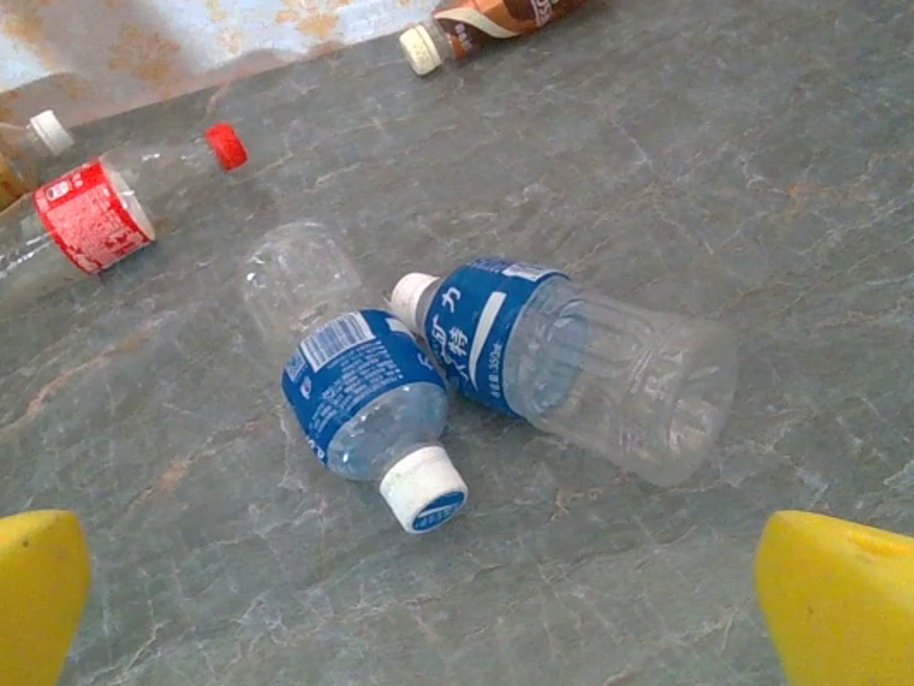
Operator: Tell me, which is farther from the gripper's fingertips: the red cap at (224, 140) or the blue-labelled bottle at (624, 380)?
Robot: The red cap
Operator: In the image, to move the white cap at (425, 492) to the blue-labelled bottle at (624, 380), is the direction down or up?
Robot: Up
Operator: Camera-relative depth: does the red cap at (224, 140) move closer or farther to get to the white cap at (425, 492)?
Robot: Closer
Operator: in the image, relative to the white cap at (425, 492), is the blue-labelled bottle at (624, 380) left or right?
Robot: Right
